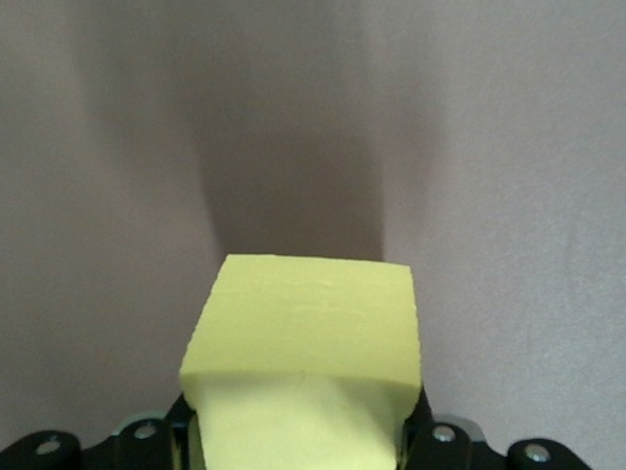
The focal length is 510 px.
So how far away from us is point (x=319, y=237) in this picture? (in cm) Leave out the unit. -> 21.5
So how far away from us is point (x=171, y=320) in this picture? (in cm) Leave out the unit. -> 24.5
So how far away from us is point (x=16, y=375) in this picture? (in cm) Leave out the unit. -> 27.7
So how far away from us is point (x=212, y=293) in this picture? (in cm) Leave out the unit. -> 15.2
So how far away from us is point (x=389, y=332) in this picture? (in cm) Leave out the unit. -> 13.9
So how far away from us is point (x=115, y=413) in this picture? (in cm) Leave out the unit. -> 27.0
